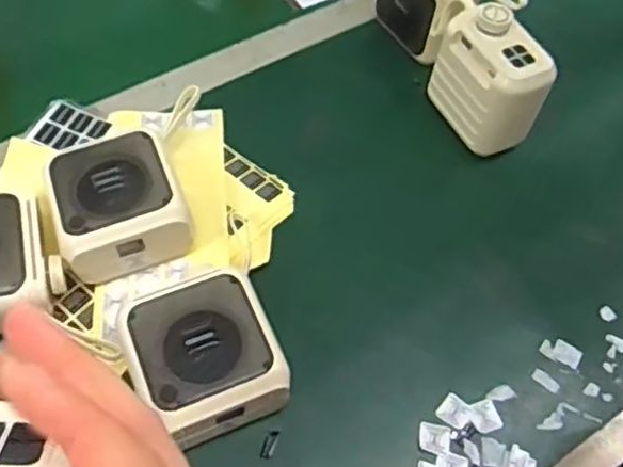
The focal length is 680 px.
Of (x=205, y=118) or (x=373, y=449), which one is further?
(x=205, y=118)

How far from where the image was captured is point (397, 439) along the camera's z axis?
0.44 m

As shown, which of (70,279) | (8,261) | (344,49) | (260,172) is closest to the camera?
(8,261)

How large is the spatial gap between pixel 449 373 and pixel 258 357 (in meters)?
0.14

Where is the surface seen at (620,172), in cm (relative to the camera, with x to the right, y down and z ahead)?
(25.7, -5.1, 57.0)

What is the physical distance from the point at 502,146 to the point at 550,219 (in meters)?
0.07

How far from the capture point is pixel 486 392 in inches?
18.12

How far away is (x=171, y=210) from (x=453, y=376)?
22.2 centimetres

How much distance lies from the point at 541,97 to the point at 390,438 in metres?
0.28

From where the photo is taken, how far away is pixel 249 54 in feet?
2.00

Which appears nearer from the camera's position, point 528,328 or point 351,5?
point 528,328

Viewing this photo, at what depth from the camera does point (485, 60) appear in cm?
51.0

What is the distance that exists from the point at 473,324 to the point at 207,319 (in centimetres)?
20.1

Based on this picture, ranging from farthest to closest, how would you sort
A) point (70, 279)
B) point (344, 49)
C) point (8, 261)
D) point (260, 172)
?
point (344, 49), point (260, 172), point (70, 279), point (8, 261)

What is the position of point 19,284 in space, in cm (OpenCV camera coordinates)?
(-18.0, 3.1, 41.4)

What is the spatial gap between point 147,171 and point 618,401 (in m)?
0.35

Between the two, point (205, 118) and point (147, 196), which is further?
point (205, 118)

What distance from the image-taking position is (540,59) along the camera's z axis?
50.7 cm

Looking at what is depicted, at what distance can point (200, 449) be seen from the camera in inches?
16.72

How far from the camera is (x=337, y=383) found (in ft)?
1.50

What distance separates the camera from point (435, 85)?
22.70 inches

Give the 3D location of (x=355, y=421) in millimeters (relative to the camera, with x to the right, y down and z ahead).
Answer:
(29, 122, 445)

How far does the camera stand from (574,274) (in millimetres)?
518
